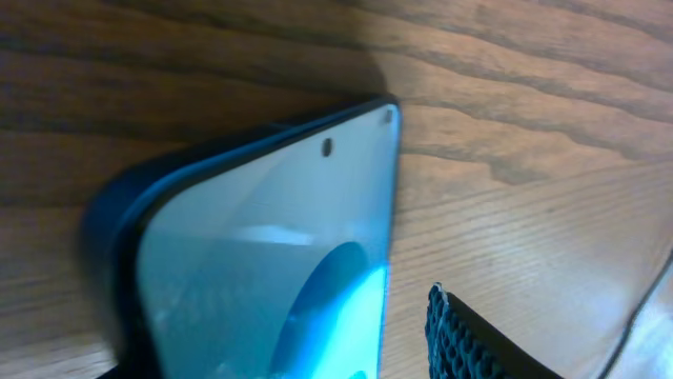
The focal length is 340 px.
To bring the tool in line with the phone, nudge it left.
In camera coordinates, the phone has a depth of 3 inches.
